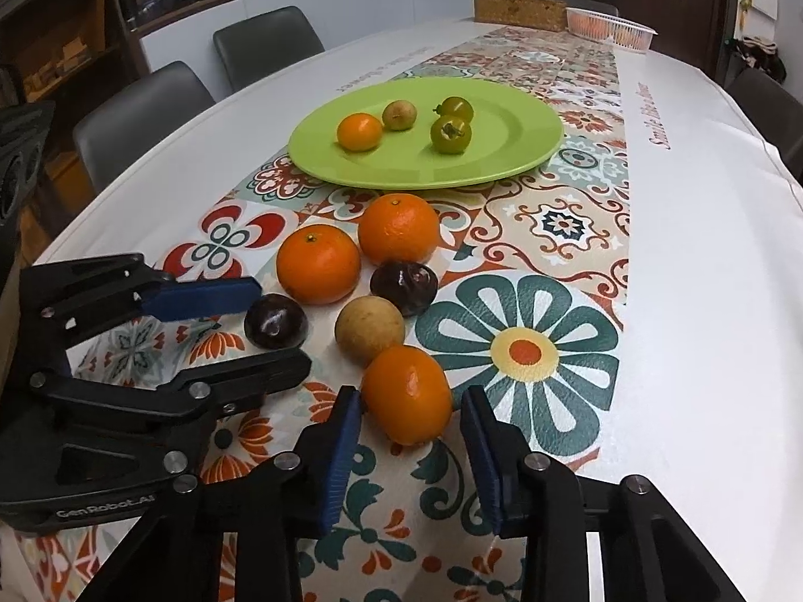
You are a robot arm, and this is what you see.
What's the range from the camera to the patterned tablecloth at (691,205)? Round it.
roughly 20 centimetres
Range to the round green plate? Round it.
roughly 24 centimetres
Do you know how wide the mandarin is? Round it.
roughly 3 centimetres
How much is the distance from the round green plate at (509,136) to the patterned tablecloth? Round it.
roughly 15 centimetres
